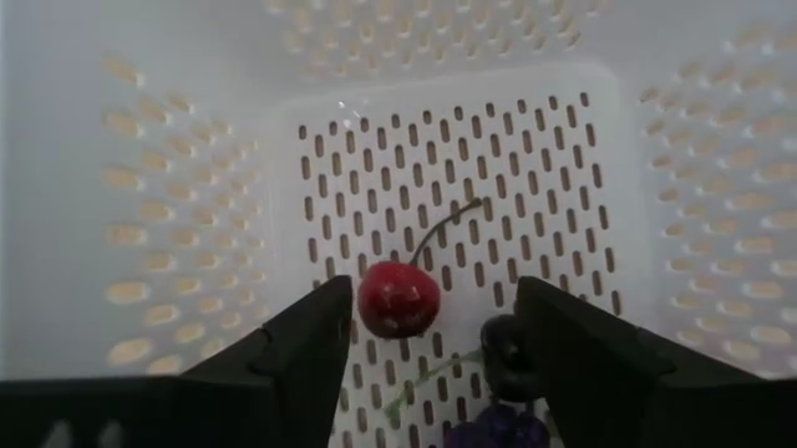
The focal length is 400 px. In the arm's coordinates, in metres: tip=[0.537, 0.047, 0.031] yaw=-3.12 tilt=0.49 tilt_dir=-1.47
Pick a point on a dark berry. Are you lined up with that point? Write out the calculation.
Dark berry: at (504, 352)
Where the gripper would land: (435, 295)
Offset right in the picture ≈ 0.019 m
Offset up in the picture ≈ -0.015 m
Picture right, in the arm's axes = (cos(yaw), sin(yaw)) = (cos(-3.12), sin(-3.12)) = (-1.000, -0.022)
Picture up, in the arm's axes = (-sin(yaw), cos(yaw)) = (0.022, -1.000)
Move = offset right × picture right + offset up × picture up = 0.019 × (-1.000, -0.022) + (-0.015) × (0.022, -1.000) = (-0.019, 0.015) m
New position = tip + move = (0.537, 0.047) + (-0.019, 0.015) = (0.518, 0.062) m
Length of the move = √((-0.019)² + 0.015²) = 0.024 m
Lined up (within 0.02 m)? 0.024 ≥ 0.02, so no
